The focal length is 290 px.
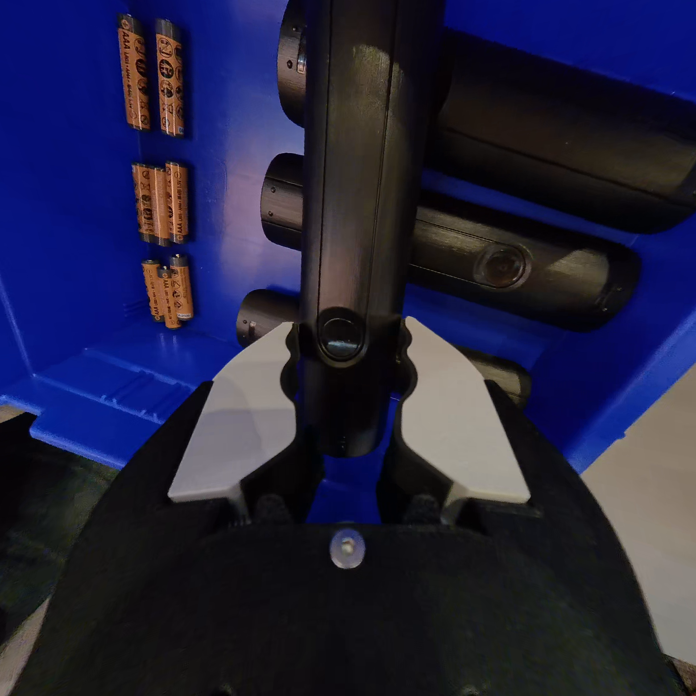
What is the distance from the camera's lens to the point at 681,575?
23.0 cm

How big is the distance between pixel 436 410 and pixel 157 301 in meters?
0.200

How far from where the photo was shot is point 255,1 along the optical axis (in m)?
0.127

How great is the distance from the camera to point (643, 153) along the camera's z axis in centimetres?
10.9

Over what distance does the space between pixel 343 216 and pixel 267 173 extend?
0.062 meters

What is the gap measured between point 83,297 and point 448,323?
0.210m

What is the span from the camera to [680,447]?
7.19 inches

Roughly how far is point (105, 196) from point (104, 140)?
0.086ft

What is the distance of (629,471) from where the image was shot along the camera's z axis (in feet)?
0.648

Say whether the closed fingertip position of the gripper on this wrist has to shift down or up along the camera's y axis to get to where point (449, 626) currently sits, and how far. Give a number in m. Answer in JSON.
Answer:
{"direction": "down", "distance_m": 0.049}

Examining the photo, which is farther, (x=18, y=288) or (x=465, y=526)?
(x=18, y=288)

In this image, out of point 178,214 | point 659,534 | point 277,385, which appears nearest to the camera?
point 277,385

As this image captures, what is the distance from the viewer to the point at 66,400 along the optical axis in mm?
148

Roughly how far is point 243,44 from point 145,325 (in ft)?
0.558

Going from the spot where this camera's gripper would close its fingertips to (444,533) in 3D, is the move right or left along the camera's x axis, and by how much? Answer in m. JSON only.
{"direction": "right", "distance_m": 0.016}

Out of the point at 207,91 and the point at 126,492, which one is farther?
the point at 207,91

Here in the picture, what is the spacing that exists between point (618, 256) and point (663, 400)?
4.17 inches

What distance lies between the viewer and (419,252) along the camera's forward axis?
0.457 ft

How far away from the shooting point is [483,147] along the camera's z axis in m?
0.118

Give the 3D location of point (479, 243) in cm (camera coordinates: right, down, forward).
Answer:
(6.0, -4.8, 13.3)

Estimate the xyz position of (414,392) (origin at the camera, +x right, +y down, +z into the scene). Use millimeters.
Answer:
(20, 13, 87)

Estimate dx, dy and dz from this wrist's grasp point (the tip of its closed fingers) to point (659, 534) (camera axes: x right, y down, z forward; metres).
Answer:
(0.230, 0.149, 0.073)

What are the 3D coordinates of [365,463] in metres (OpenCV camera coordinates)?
(0.010, 0.064, 0.162)

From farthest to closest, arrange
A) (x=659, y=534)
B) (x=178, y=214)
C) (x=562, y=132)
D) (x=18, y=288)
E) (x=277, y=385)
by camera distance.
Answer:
1. (x=659, y=534)
2. (x=178, y=214)
3. (x=18, y=288)
4. (x=562, y=132)
5. (x=277, y=385)

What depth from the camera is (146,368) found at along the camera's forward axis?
0.175 metres

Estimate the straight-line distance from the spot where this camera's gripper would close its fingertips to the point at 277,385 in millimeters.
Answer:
62

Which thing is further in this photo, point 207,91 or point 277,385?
point 207,91
